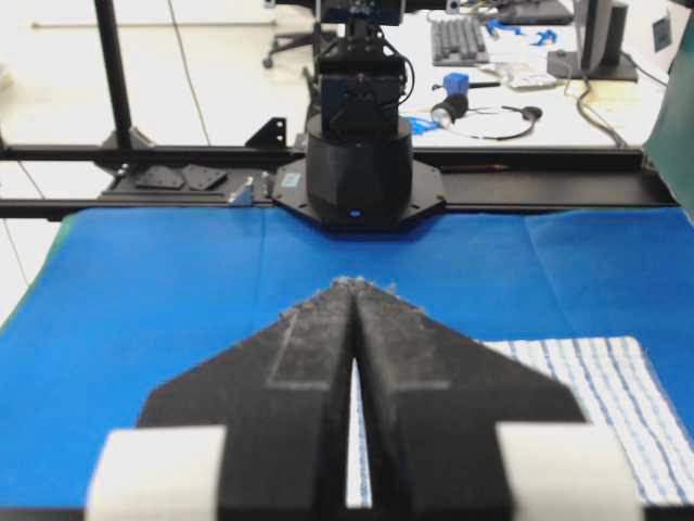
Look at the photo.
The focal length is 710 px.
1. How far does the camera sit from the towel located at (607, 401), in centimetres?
55.6 cm.
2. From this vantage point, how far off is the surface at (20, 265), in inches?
29.1 in.
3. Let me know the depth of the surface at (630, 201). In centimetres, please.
87.9 cm.
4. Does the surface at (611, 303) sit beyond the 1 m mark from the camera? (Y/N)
N.
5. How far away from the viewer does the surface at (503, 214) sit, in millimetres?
850 mm.
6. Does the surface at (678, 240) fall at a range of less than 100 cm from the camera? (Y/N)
Y.
